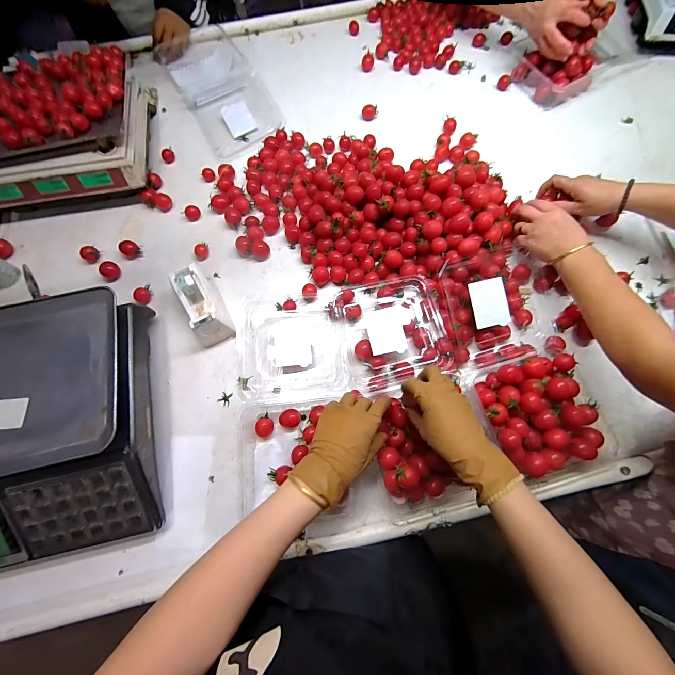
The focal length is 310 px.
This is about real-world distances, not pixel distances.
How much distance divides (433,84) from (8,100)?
849 mm

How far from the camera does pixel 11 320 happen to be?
460mm

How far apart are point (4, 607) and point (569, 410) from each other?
855 mm

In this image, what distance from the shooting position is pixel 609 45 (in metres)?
0.733

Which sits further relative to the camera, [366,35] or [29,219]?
[366,35]

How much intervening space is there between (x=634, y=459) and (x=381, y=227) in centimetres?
55.8

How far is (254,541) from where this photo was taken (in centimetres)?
30.1

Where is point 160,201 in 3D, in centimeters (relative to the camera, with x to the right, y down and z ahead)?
(-35.7, -27.4, 63.3)

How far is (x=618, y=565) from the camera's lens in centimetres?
55.4

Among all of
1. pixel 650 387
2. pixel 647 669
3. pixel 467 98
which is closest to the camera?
pixel 647 669

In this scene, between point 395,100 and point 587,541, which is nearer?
point 587,541

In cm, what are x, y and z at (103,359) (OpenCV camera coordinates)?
(-32.3, 3.1, 43.4)

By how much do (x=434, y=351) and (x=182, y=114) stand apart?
0.755m

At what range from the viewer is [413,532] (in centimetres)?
44.9

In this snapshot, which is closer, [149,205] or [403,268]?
[403,268]

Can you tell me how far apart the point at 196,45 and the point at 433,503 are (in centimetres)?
108.8

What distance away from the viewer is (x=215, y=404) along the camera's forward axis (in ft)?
1.739

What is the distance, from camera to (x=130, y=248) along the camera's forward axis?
0.598 metres

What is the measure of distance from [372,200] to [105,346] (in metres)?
0.487

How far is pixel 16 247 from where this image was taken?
0.617 metres

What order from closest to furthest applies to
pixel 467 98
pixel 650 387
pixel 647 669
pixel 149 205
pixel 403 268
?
pixel 647 669
pixel 650 387
pixel 403 268
pixel 149 205
pixel 467 98

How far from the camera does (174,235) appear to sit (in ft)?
2.058

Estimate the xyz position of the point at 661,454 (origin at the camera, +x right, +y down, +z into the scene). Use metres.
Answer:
(0.486, 0.175, 0.471)
